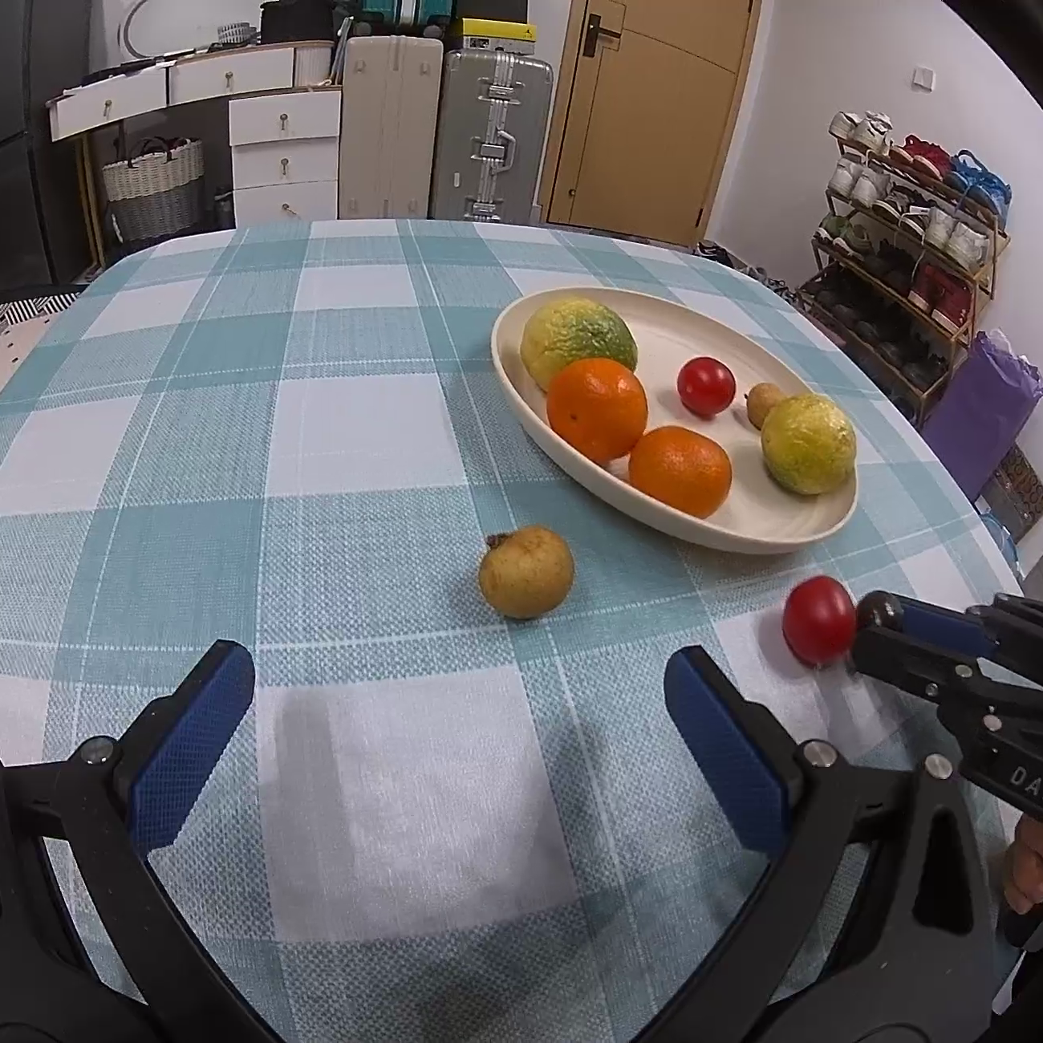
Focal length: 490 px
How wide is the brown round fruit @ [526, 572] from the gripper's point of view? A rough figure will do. 4 centimeters
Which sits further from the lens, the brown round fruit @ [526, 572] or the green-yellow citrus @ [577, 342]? the green-yellow citrus
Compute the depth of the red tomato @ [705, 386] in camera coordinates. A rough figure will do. 28 centimeters
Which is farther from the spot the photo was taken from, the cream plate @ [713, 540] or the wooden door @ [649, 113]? the wooden door
